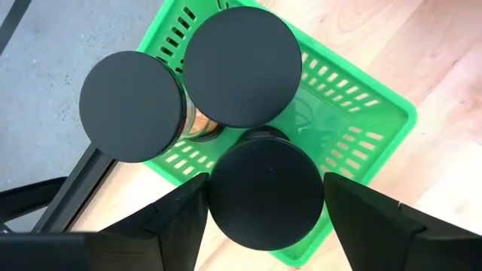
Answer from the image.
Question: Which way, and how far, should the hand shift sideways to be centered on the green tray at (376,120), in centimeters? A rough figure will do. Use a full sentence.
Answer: Compared with the fingertips, the green tray at (376,120) sits off to the side by 7 centimeters to the right.

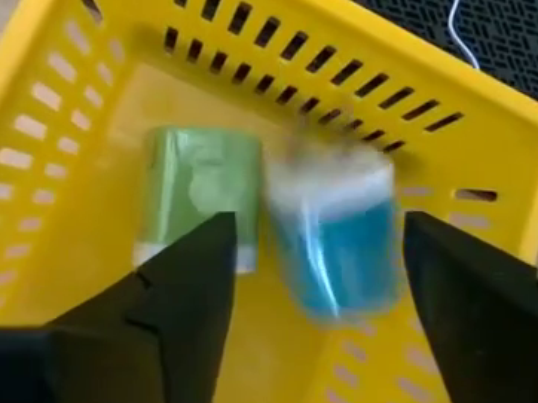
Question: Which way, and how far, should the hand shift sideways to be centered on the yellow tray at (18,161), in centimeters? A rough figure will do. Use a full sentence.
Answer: Compared with the fingertips, the yellow tray at (18,161) sits off to the side by 7 centimeters to the left.

